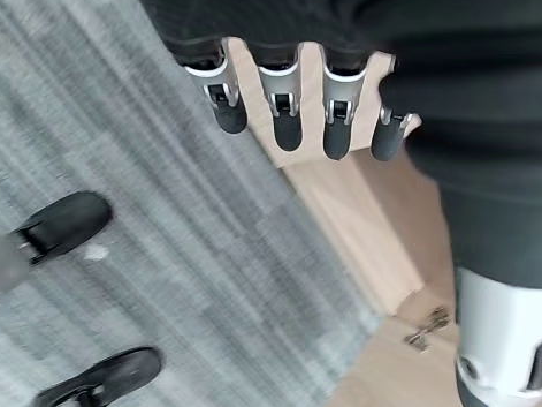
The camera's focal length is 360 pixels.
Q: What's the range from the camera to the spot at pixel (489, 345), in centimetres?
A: 7.1 cm
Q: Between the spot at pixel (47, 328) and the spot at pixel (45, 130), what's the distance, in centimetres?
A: 30.2 cm
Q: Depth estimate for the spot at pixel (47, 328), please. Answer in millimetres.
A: 596 mm
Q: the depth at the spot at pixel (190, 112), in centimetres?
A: 66.8 cm
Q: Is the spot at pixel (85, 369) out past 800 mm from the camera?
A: No
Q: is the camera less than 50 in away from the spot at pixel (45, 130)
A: Yes
